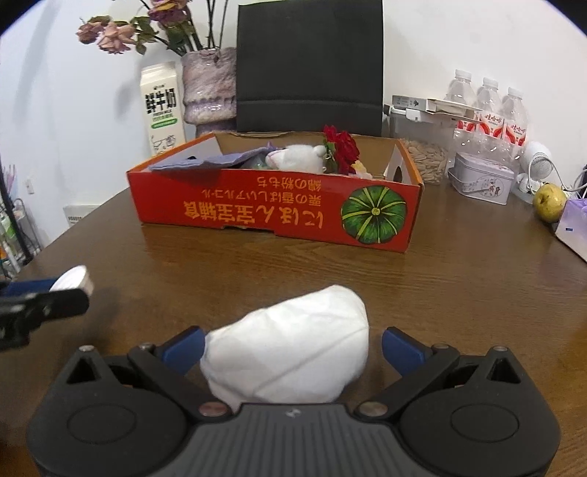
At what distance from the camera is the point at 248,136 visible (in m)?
0.43

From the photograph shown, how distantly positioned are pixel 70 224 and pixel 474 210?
136.6 centimetres

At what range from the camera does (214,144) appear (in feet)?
1.43

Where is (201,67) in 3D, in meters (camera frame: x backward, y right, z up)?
(-0.361, -0.161, 0.341)

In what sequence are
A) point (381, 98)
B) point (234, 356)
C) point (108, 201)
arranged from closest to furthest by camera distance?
point (234, 356)
point (381, 98)
point (108, 201)

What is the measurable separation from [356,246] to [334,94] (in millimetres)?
271

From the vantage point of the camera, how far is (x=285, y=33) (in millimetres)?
319

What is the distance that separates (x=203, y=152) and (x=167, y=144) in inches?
3.84

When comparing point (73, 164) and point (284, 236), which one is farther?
point (73, 164)

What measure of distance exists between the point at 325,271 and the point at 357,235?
4.9 cm

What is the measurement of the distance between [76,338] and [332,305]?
20.2 centimetres

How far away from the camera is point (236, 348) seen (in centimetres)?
15.0

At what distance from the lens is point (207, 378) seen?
138mm

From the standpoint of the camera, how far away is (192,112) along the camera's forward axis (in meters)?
0.41

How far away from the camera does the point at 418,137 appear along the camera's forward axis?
37.0cm

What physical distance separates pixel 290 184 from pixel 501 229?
291 millimetres

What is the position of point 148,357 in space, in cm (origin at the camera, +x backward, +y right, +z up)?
(-7.6, -4.8, -3.0)

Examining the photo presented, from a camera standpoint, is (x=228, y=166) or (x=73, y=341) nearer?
(x=73, y=341)

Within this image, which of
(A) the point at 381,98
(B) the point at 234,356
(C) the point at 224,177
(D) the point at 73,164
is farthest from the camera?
(D) the point at 73,164

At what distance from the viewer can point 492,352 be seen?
73 mm

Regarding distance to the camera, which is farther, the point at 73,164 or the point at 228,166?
the point at 73,164

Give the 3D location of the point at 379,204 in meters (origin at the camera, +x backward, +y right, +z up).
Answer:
(-0.219, 0.071, 0.051)

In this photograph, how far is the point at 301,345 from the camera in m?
0.15
